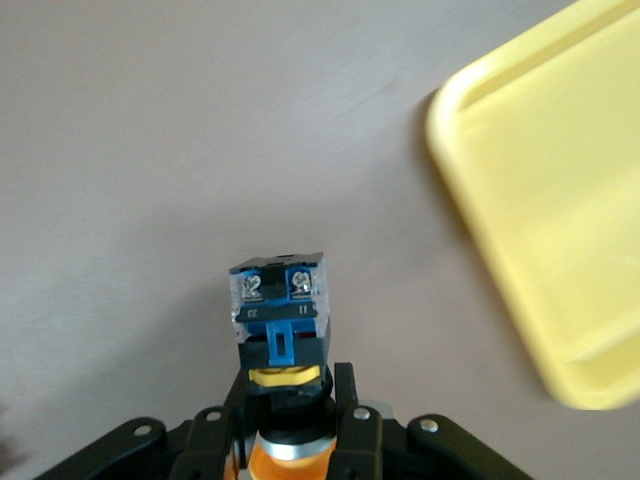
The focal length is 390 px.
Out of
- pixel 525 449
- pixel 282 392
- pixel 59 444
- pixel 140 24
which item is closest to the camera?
pixel 282 392

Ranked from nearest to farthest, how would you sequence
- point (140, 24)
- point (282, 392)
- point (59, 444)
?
point (282, 392)
point (140, 24)
point (59, 444)

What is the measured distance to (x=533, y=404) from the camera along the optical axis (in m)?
0.30

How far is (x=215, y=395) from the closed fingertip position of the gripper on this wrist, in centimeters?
14.4

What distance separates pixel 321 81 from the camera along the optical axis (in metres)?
0.25

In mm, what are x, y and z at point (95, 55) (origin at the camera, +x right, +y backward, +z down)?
(-142, -240, -117)

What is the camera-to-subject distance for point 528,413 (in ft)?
0.99

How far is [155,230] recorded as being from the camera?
25.9 centimetres

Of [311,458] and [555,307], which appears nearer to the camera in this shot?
[311,458]

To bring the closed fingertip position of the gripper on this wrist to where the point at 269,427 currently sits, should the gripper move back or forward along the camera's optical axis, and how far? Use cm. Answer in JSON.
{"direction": "back", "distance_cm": 3.1}

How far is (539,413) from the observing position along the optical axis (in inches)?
11.96

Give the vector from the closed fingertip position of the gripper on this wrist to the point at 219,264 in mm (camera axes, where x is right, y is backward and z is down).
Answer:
(-60, -102, -44)

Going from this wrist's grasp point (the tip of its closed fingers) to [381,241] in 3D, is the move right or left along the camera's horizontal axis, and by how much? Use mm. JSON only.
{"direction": "right", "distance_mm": 52}

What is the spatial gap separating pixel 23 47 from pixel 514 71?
30.8cm

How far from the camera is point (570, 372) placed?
27.4 cm

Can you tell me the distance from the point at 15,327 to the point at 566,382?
0.38 m

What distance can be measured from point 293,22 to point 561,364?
0.29 metres

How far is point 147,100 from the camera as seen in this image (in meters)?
0.25

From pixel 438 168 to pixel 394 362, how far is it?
0.14 meters

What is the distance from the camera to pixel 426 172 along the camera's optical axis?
0.876 feet

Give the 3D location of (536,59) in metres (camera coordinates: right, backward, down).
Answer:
(0.138, -0.247, -0.117)

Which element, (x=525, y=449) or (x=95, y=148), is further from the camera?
(x=525, y=449)

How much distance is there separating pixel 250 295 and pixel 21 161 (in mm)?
219

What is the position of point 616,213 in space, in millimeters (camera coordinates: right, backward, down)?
(218, -283, -21)

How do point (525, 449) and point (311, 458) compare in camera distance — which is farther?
point (525, 449)

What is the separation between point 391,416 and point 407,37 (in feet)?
0.76

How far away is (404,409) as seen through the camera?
11.59 inches
